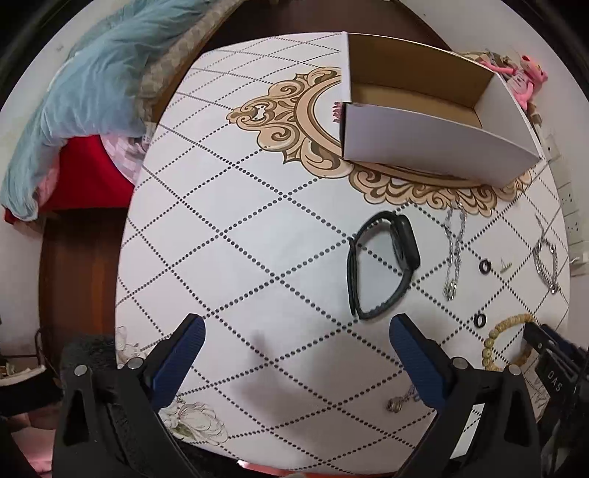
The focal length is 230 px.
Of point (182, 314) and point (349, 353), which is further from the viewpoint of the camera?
point (182, 314)

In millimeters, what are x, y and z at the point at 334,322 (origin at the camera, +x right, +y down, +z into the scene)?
(29, 55, 161)

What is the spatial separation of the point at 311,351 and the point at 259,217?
0.379 ft

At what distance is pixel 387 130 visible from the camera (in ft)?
0.436

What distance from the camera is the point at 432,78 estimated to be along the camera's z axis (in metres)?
0.160

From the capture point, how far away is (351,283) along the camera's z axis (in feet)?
0.530

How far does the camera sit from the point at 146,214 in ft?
0.674

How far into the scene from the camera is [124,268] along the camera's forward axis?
0.647 feet

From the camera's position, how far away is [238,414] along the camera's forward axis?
0.510 ft

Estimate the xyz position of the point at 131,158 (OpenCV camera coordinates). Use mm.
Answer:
(-316, -176, 323)

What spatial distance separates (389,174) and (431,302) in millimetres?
113

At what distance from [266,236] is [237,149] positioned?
0.098 meters

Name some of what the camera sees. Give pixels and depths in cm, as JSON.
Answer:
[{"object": "patterned table", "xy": [239, 257], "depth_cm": 18.1}, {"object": "black smartwatch", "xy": [405, 243], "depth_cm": 13.7}]

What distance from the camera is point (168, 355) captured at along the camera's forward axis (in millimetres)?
72

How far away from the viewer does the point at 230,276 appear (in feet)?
0.588

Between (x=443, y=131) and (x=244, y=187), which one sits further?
(x=244, y=187)

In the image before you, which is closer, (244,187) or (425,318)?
(425,318)

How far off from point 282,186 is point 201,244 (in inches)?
3.43
